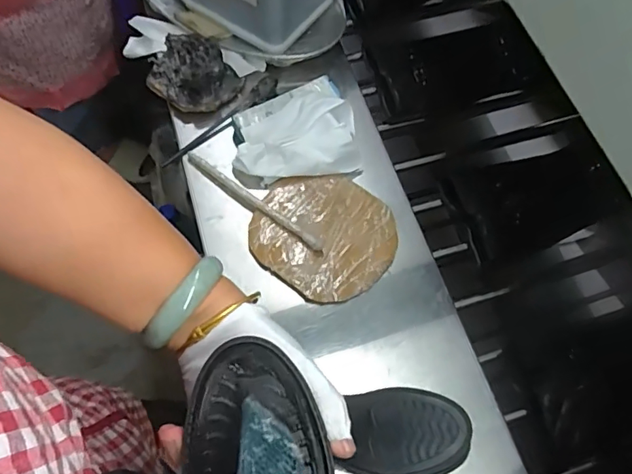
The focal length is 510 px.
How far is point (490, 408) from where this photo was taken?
505 millimetres

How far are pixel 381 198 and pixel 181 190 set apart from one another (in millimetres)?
525

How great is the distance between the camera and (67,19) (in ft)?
2.92

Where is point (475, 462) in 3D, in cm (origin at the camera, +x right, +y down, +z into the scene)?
(15.3, 21.5, 48.4)

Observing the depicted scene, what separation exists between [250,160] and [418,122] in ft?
0.82

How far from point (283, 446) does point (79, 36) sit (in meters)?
0.94

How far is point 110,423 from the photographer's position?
0.44 m

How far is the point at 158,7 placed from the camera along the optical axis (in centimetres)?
67.4

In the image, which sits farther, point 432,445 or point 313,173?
point 313,173

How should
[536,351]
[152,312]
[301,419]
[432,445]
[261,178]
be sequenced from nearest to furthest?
1. [301,419]
2. [152,312]
3. [432,445]
4. [536,351]
5. [261,178]

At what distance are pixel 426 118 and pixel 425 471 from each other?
43.8 centimetres

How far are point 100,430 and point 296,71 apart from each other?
18.99 inches

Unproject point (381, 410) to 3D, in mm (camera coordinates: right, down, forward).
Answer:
(61, 162, 473)

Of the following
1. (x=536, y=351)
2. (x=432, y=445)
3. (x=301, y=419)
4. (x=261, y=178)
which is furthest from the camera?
(x=261, y=178)

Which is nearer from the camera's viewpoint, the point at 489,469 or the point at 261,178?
the point at 489,469

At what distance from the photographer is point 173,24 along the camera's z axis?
681 mm

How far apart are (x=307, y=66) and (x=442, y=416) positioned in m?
0.46

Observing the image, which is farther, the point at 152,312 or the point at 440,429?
the point at 440,429

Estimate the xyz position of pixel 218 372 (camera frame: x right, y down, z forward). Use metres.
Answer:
(-0.054, 0.075, 0.279)

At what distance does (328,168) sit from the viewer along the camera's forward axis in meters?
0.59

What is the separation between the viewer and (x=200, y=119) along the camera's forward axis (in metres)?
0.64

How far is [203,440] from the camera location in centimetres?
27.4

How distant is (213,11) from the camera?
655 mm
